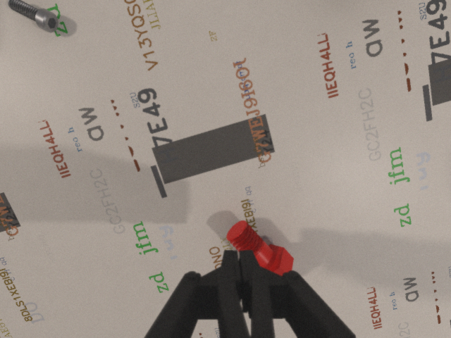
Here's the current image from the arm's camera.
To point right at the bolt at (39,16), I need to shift 0.122 m left and 0.144 m up.
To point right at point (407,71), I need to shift 0.125 m right and 0.115 m up.
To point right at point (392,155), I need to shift 0.123 m right and 0.054 m up.
